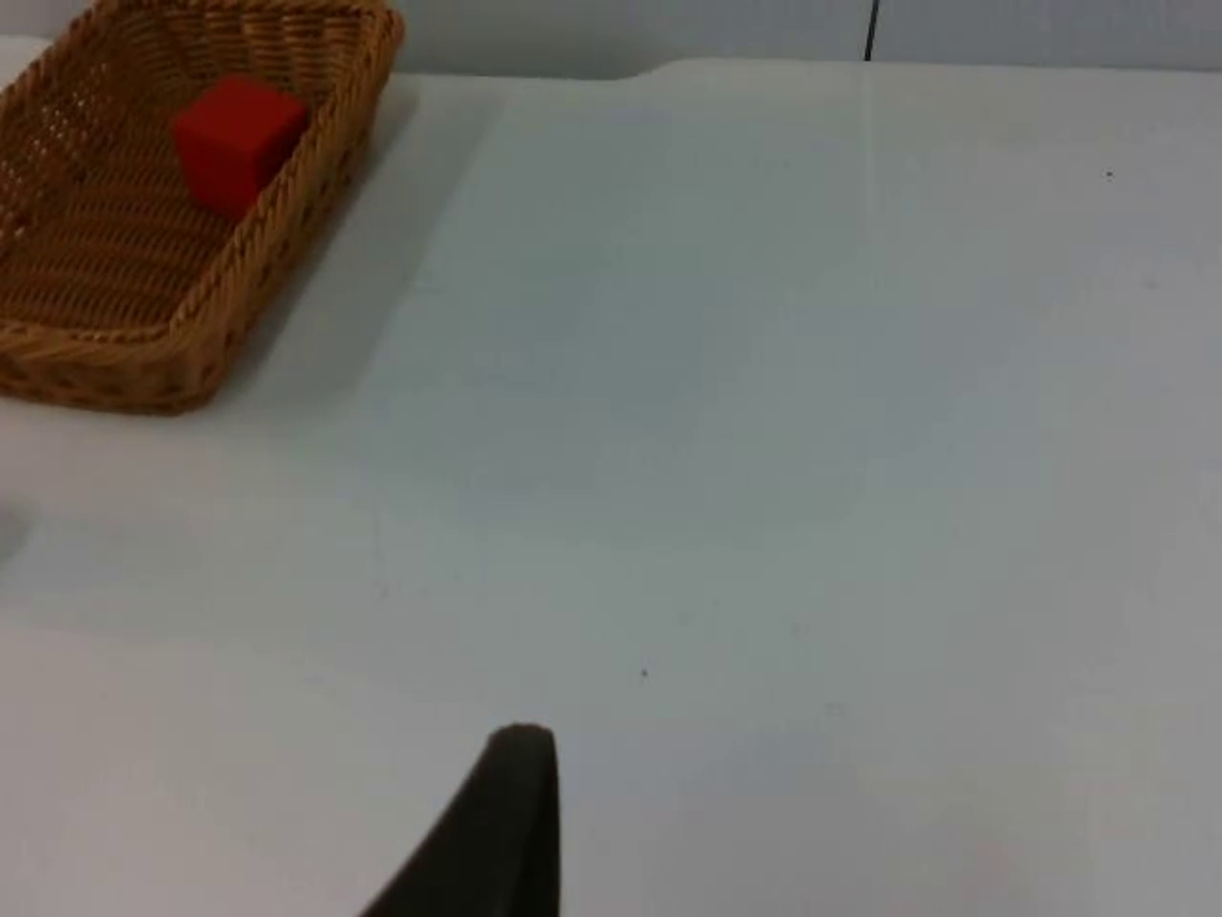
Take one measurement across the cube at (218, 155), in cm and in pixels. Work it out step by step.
True size: about 7.1 cm
Edge pixels: (189, 193), (271, 88)
Apparent size = sqrt((271 - 189)^2 + (193 - 88)^2) = 133 px
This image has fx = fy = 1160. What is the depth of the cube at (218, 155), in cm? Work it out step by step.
Distance from the camera = focal length * true size / apparent size = 1160 * 7.1 / 133 = 61.9 cm
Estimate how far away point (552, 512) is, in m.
0.499
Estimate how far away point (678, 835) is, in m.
0.405
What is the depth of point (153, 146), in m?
0.673
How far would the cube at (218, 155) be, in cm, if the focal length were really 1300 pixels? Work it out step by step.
Distance from the camera = focal length * true size / apparent size = 1300 * 7.1 / 133 = 69.4 cm
